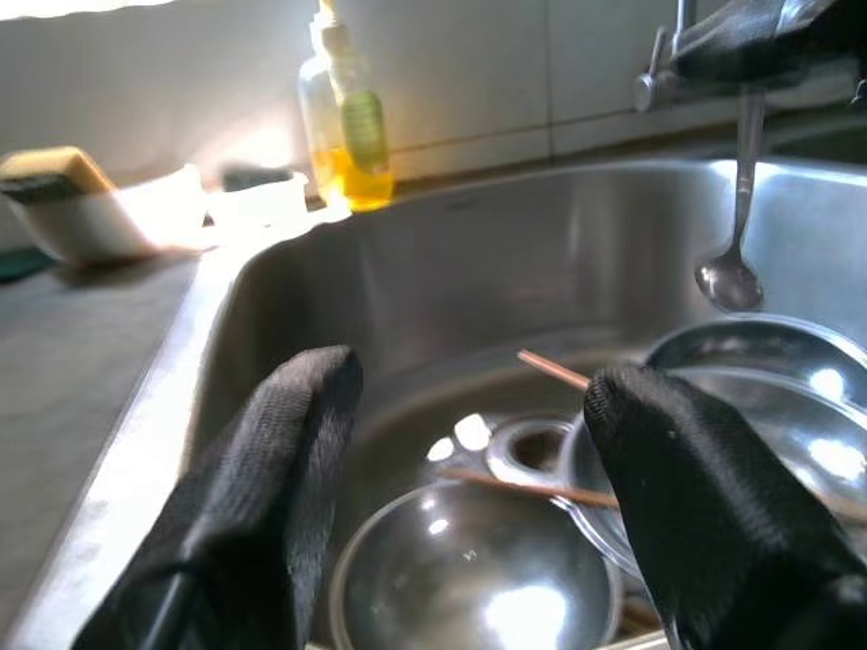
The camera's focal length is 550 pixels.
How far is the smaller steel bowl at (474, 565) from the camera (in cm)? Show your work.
Physical span ≈ 14.7 cm
Edges: (337, 565), (611, 565)
Span in pixels = 611 - 337 = 274 px
Depth = focal length * physical span / span in pixels = 550 * 14.7 / 274 = 29.5 cm
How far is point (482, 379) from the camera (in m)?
0.542
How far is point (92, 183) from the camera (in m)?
0.398
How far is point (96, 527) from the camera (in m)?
0.160
